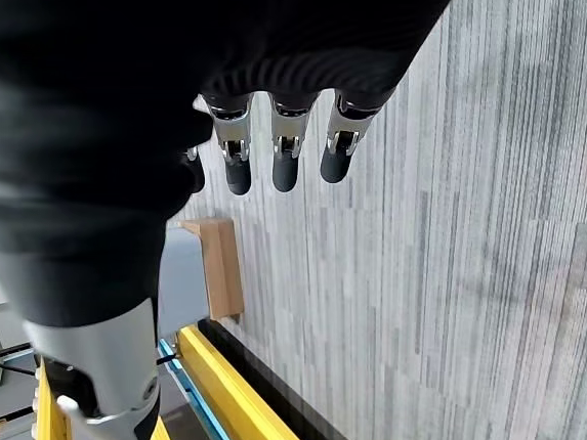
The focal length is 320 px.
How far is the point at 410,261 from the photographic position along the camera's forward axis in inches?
27.87

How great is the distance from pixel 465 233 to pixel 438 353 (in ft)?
0.888

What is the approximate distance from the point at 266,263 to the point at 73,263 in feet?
3.620

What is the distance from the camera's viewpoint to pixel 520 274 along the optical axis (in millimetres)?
559

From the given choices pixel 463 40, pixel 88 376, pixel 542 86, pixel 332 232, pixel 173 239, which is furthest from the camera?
pixel 173 239

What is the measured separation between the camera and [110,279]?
0.065 m

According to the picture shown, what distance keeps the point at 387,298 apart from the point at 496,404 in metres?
0.275

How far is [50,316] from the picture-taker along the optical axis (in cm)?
6.4

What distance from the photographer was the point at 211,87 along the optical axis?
0.290 feet

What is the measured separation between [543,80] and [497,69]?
0.214 ft

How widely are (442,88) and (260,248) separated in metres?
0.752

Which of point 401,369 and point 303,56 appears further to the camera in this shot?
point 401,369

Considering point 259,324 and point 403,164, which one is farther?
point 259,324

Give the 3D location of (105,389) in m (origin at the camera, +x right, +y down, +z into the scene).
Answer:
(-0.051, 0.046, 0.082)

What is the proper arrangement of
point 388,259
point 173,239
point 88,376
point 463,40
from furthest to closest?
1. point 173,239
2. point 388,259
3. point 463,40
4. point 88,376

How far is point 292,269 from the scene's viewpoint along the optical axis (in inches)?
40.89

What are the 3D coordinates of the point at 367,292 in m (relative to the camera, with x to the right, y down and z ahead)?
(0.183, 0.181, 0.814)

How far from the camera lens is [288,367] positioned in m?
1.181

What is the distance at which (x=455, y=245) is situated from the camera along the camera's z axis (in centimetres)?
63.1

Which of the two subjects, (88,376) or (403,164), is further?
(403,164)

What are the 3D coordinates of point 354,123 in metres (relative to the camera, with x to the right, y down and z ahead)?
(0.028, -0.045, 0.156)

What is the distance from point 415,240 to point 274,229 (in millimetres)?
495

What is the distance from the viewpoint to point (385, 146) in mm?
700
